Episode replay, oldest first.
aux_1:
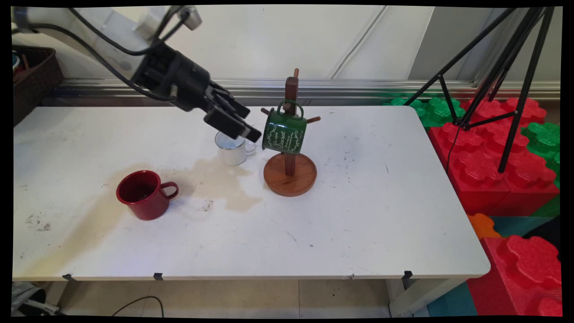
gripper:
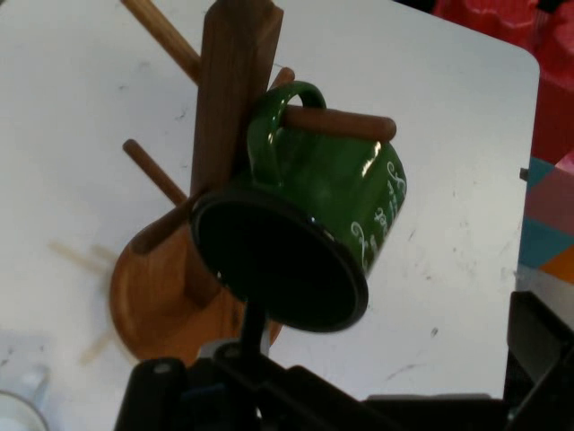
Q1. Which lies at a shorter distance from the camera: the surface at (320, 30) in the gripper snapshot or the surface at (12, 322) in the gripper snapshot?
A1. The surface at (12, 322) in the gripper snapshot

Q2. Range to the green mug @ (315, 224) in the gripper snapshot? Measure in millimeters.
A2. 221 millimeters

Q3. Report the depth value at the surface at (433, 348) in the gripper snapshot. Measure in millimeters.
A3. 488 millimeters

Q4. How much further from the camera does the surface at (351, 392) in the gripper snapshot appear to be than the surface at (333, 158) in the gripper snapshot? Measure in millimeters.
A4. 218 millimeters

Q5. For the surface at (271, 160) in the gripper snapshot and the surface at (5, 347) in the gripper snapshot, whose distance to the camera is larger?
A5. The surface at (5, 347) in the gripper snapshot

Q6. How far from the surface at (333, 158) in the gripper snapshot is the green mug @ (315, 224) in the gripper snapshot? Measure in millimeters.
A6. 37 millimeters

